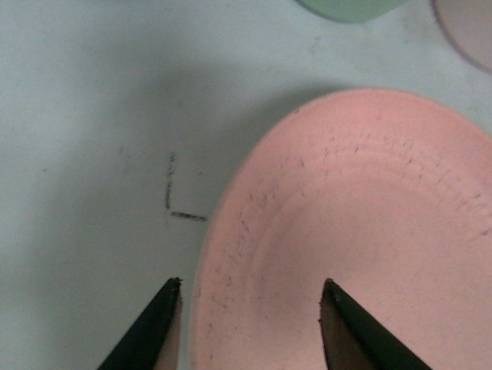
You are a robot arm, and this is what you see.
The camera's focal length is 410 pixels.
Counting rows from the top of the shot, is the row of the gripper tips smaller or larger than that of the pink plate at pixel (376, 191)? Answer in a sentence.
The row number is larger for the gripper tips.
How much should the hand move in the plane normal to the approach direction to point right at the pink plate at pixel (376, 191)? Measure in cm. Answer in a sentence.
The in-plane displacement from the gripper axis to the pink plate at pixel (376, 191) amounts to 8.1 cm to the right and 3.4 cm down.
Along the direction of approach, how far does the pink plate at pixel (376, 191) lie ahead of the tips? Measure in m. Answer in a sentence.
Depth-wise, along the approach, the pink plate at pixel (376, 191) lies in front of the fingers by 0.108 m.
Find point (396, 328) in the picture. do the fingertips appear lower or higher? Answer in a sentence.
The fingertips are higher in the picture.
